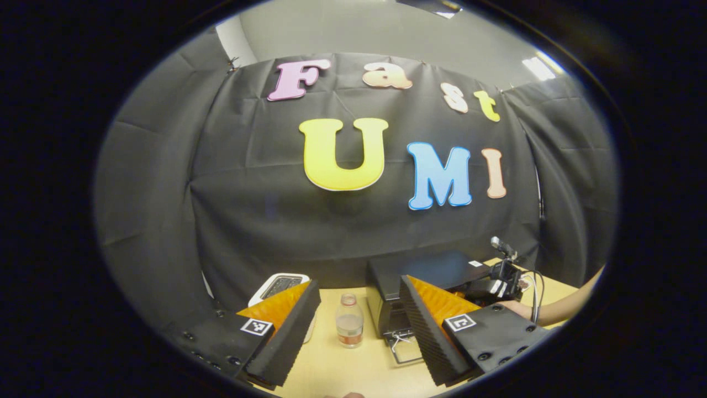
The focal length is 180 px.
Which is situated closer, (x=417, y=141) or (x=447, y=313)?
(x=447, y=313)

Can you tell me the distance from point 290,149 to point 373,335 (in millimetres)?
770

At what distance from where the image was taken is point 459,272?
0.39 meters

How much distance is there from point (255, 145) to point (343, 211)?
1.521 feet

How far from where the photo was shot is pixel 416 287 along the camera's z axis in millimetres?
116

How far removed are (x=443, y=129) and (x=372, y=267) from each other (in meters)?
0.74

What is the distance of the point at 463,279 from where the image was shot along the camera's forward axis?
0.35 m

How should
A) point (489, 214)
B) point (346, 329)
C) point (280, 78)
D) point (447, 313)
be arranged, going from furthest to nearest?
1. point (489, 214)
2. point (280, 78)
3. point (346, 329)
4. point (447, 313)

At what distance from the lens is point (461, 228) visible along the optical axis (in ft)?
2.41

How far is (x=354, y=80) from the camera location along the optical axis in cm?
62.2

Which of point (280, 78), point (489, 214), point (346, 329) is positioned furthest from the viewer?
point (489, 214)

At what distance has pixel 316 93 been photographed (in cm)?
60.8

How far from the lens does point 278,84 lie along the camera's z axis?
1.919 ft

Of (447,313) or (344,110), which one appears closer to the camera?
(447,313)

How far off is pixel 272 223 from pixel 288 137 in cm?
37.8

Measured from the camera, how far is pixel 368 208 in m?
0.67

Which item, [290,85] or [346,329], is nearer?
[346,329]

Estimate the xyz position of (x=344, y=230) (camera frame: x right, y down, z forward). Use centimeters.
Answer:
(-3.5, 11.4, 66.1)

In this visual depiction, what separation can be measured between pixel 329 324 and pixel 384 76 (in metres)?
1.18

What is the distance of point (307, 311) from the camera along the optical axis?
0.10m

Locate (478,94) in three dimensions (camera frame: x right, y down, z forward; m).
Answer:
(0.805, -0.804, 0.700)

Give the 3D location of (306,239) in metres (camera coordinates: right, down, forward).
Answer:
(-0.180, 0.152, 0.643)

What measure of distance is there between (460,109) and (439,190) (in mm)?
554
